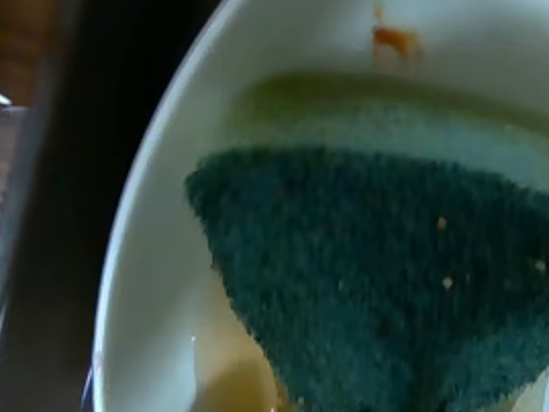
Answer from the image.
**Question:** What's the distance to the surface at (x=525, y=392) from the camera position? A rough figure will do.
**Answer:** 4 in

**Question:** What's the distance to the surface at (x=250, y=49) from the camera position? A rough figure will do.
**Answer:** 4 in

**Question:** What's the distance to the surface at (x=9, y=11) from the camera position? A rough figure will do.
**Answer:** 4 in

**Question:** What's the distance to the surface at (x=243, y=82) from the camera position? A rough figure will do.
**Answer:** 4 in

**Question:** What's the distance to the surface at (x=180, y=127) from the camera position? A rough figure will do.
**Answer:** 4 in

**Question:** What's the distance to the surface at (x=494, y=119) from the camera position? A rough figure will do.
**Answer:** 4 in

